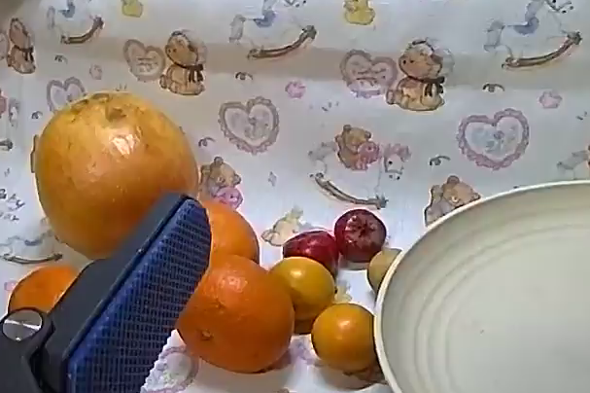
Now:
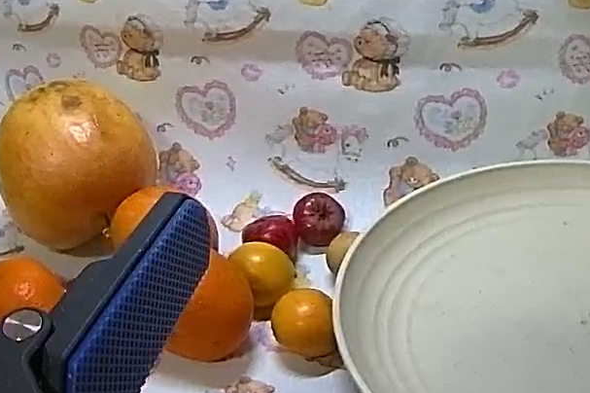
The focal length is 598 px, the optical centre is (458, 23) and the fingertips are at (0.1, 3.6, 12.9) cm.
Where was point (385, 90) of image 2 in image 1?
[428, 110]
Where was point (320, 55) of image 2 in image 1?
[364, 74]
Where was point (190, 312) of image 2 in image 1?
[232, 324]
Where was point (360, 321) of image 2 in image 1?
[399, 337]
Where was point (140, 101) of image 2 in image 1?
[183, 116]
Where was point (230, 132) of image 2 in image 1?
[273, 148]
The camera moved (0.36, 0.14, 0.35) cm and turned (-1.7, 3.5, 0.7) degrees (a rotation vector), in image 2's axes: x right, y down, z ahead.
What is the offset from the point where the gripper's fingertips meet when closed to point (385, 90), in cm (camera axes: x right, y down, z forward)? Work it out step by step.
In image 1: (428, 110)
Lens distortion: small
Corrected for the turn = (428, 110) rotated by (1.7, -3.5, -0.7) degrees = (392, 93)
Parallax in x = 392 - 385 = 7 px, too small to triangulate
Estimated depth: about 30.0 cm
Right of the camera = (x - centre x) * depth / focal length = (385 - 458) * 30.0 / 598 = -3.7 cm
Down from the camera = (y - centre y) * depth / focal length = (90 - 23) * 30.0 / 598 = 3.4 cm
Offset = (right, down, depth) - fingertips = (-3.7, 3.4, 30.0) - (0.1, 3.6, 12.9) = (-3.8, -0.2, 17.1) cm
If I closed now, would that point be between the fingertips? no
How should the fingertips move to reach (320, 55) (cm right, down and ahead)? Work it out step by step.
In image 1: (364, 74)
Lens distortion: small
Corrected for the turn = (364, 74) rotated by (1.7, -3.5, -0.7) degrees = (327, 58)
Parallax in x = 327 - 320 = 7 px, too small to triangulate
Estimated depth: about 29.6 cm
Right of the camera: about -7.0 cm
Down from the camera: about 1.6 cm
Offset = (right, down, depth) - fingertips = (-7.0, 1.6, 29.6) - (0.1, 3.6, 12.9) = (-7.1, -2.0, 16.7) cm
If I closed now, would that point be between the fingertips? no
